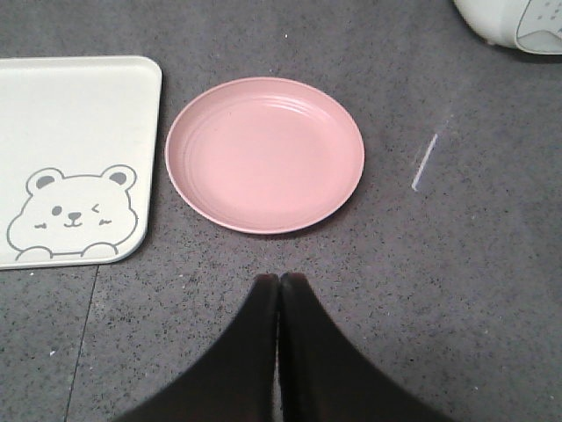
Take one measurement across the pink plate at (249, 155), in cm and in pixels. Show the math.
True span ≈ 19.6 cm
Endpoints: (165, 155), (363, 155)
Apparent span = 363 − 165 = 198 px
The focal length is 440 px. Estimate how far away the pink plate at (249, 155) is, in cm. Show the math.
Distance = focal length × true span ÷ apparent span = 440 × 19.6 ÷ 198 = 43.6 cm
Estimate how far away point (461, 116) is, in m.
0.507
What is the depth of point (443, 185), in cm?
45.2
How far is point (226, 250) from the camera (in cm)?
40.2
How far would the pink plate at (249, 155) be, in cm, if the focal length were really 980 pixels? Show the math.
Distance = focal length × true span ÷ apparent span = 980 × 19.6 ÷ 198 = 97.0 cm
